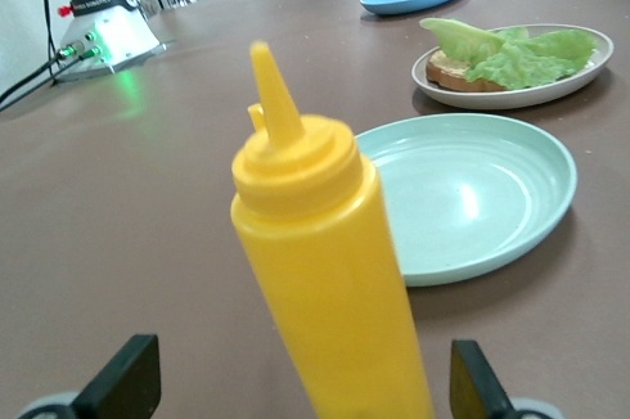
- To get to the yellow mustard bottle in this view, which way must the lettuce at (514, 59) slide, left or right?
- left
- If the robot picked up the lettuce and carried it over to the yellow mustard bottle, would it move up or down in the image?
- down
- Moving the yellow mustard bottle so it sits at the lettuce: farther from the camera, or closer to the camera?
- farther
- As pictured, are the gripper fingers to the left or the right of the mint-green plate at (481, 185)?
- left
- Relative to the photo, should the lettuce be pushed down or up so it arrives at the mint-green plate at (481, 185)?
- down
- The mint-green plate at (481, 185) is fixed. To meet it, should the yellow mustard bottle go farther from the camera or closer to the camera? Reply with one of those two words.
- farther
